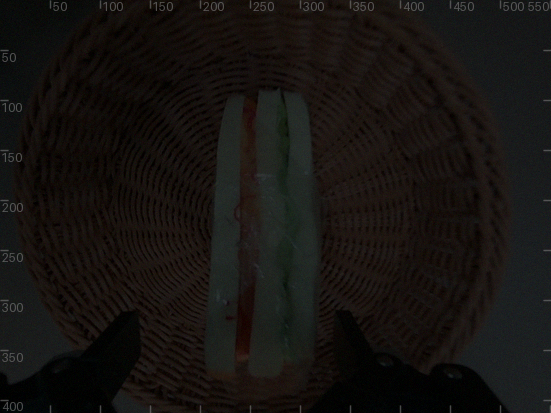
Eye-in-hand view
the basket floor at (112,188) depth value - 24 cm
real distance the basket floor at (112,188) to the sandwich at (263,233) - 15 cm
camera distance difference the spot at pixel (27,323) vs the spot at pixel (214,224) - 13 cm
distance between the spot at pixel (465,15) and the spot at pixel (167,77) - 19 cm
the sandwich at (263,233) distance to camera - 15 cm
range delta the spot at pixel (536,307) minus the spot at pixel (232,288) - 10 cm
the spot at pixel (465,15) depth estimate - 20 cm
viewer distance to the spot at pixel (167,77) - 22 cm
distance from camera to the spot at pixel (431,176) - 21 cm
